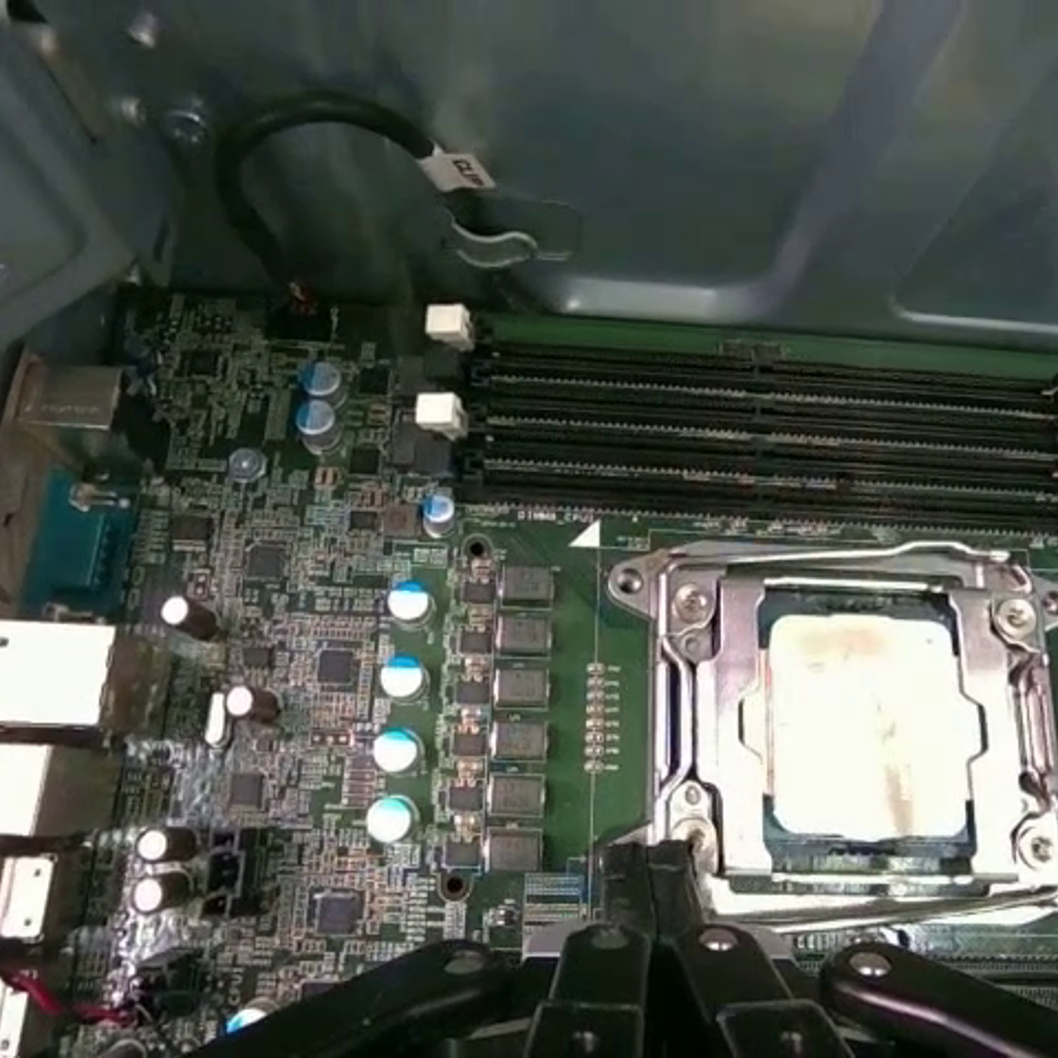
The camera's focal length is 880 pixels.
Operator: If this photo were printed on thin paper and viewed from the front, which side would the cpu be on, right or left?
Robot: Right
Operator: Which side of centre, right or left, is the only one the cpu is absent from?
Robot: Left
